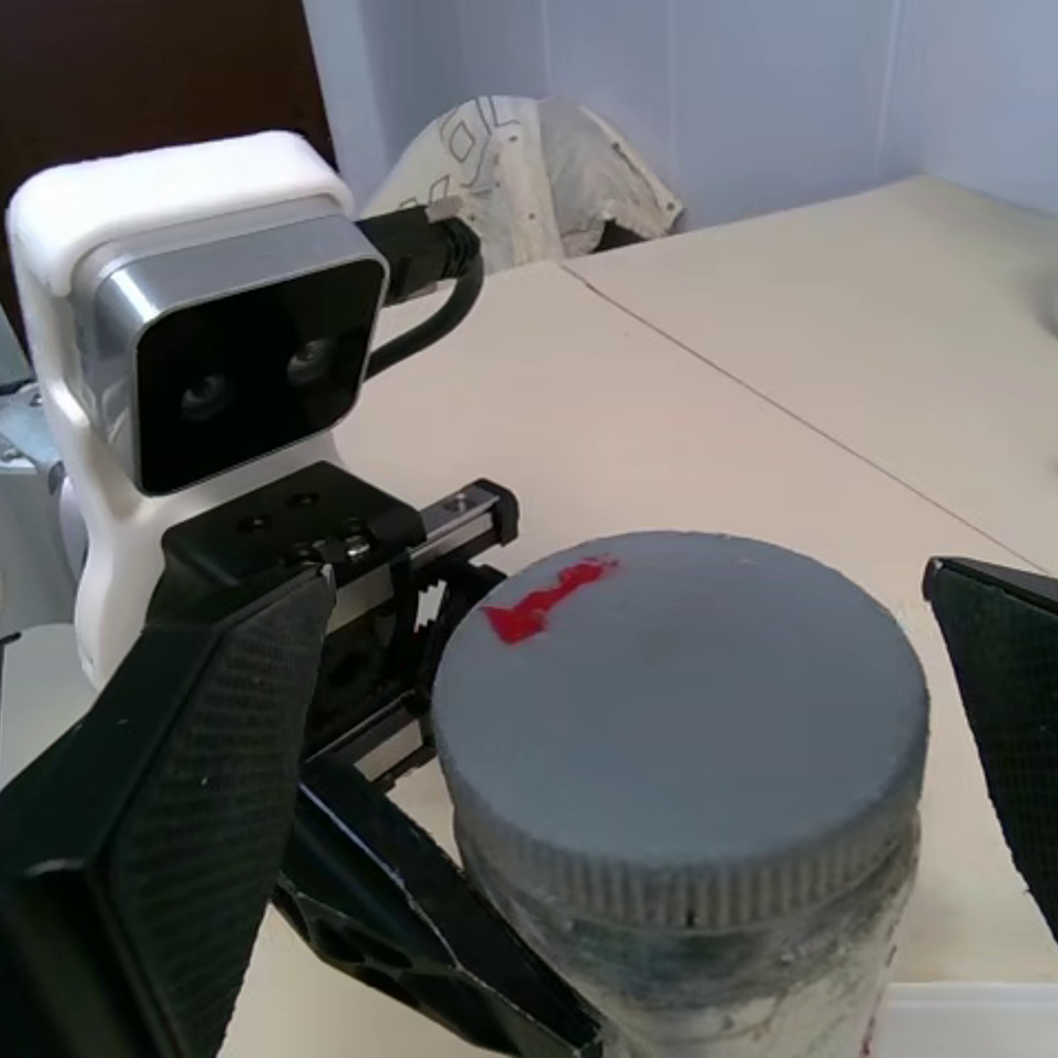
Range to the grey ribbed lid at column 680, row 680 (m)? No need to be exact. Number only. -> 0.09
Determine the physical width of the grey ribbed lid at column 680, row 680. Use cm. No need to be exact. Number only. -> 5
